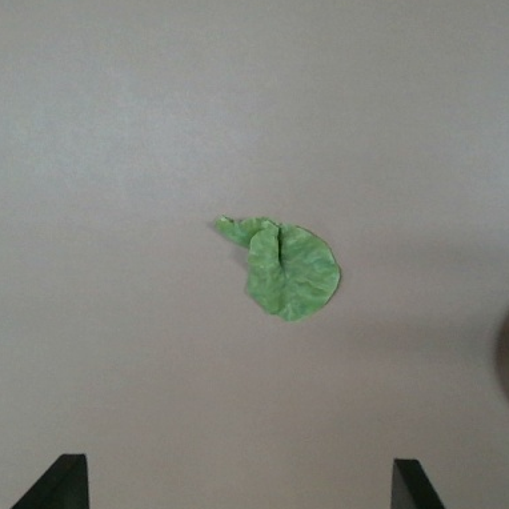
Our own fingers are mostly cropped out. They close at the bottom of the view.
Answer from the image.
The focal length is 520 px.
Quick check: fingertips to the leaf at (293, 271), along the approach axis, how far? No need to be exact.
Close to 0.41 m.
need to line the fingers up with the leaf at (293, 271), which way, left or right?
right
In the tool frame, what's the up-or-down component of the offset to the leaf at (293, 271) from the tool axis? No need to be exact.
I'd say 0.05 m up.
